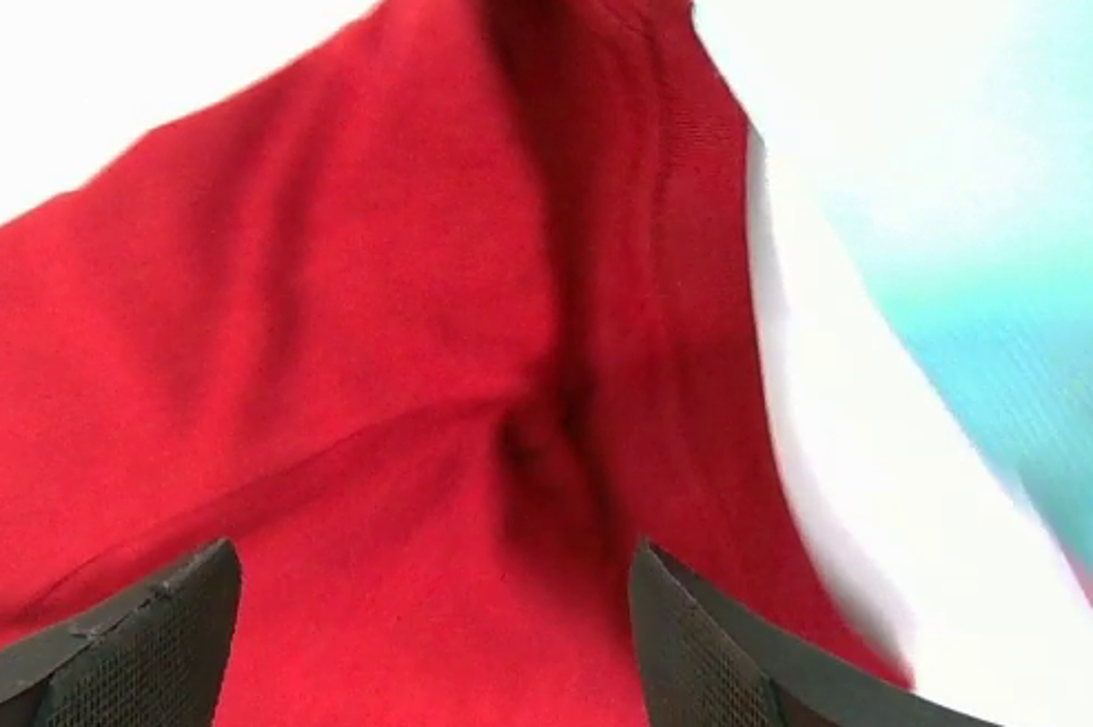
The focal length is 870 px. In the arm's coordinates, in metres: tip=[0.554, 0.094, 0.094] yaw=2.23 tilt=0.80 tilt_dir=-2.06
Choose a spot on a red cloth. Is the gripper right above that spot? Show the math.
Red cloth: pixel (393, 322)
Going straight down, the gripper lands at: (546, 492)
Error right in the image ≈ -0.041 m
Error up in the image ≈ 0.039 m
Image right, in the arm's axes = (cos(yaw), sin(yaw)) = (cos(2.23), sin(2.23)) = (-0.612, 0.790)
Image up, in the arm's axes = (-sin(yaw), cos(yaw)) = (-0.790, -0.612)
Move = error right × image right + error up × image up = -0.041 × (-0.612, 0.790) + 0.039 × (-0.790, -0.612) = (-0.006, -0.056) m
Goal = tip + move = (0.554, 0.094) + (-0.006, -0.056) = (0.548, 0.038) m
Length of the move = √((-0.006)² + (-0.056)²) = 0.056 m
Lined up (within 0.02 m)? 0.056 ≥ 0.02, so no
